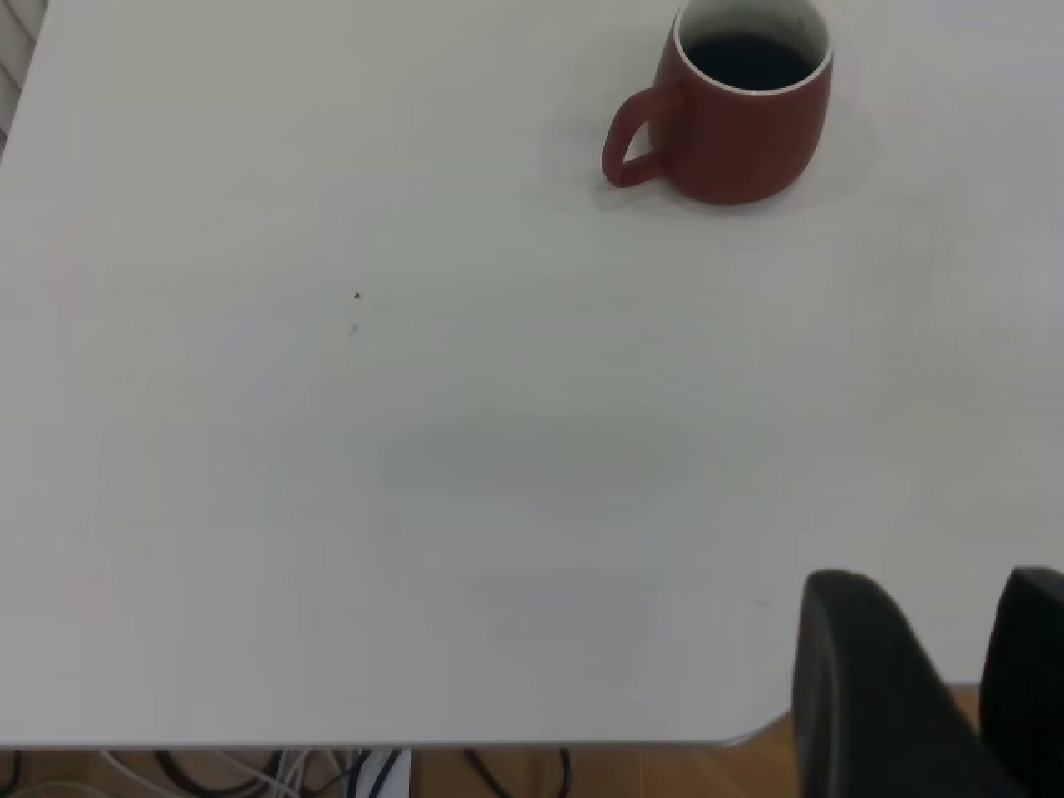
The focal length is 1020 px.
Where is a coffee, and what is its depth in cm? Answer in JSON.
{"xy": [752, 62], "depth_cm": 54.2}
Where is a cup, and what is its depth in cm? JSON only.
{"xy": [733, 133], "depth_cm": 51.2}
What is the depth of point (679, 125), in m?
0.528
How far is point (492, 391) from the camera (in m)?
0.525
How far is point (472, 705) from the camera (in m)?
0.456
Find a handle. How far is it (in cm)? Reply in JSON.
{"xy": [659, 100], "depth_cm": 50.8}
